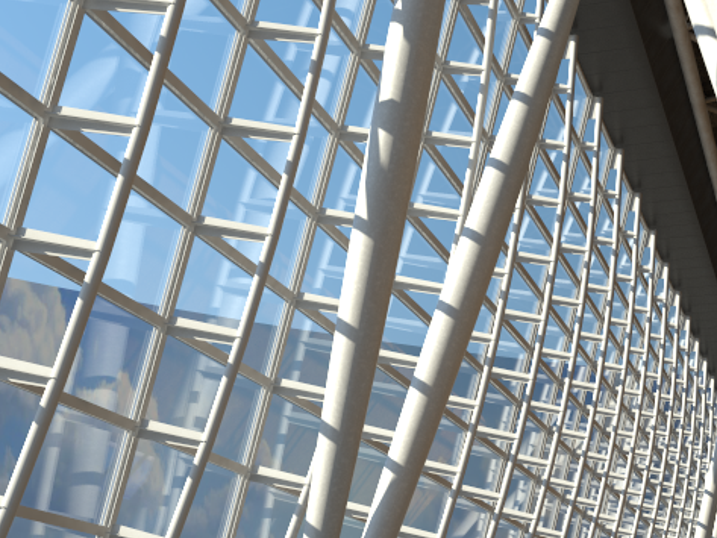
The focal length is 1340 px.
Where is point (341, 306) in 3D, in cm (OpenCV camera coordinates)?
(-18, 43, 1484)

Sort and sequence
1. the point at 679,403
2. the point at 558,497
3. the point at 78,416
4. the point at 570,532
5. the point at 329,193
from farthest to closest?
the point at 679,403, the point at 570,532, the point at 558,497, the point at 329,193, the point at 78,416

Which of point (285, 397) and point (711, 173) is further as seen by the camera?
point (711, 173)

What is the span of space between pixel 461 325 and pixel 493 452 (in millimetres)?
8922

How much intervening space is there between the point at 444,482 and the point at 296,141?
10.4 metres

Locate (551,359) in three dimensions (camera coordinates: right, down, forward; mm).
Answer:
(4158, 1952, 28682)

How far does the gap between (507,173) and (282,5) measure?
13.7 ft

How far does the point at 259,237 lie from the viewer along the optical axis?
14.2 metres

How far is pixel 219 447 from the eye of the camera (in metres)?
15.7

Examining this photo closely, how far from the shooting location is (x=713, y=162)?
1278 inches

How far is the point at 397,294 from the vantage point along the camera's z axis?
791 inches

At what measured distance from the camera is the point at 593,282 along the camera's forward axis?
31.1 meters

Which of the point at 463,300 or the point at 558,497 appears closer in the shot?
the point at 463,300

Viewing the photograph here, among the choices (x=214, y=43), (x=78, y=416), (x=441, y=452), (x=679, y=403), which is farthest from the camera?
(x=679, y=403)

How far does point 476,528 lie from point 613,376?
402 inches

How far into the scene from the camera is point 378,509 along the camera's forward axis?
53.9 feet

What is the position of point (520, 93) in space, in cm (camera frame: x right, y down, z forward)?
(228, -243, 1896)

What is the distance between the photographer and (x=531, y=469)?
28559 millimetres

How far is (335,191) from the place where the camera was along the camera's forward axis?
58.0 ft

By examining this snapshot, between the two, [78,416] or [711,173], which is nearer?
[78,416]

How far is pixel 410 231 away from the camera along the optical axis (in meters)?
20.2

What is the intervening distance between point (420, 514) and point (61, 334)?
36.2 feet

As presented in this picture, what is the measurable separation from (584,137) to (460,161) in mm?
7449
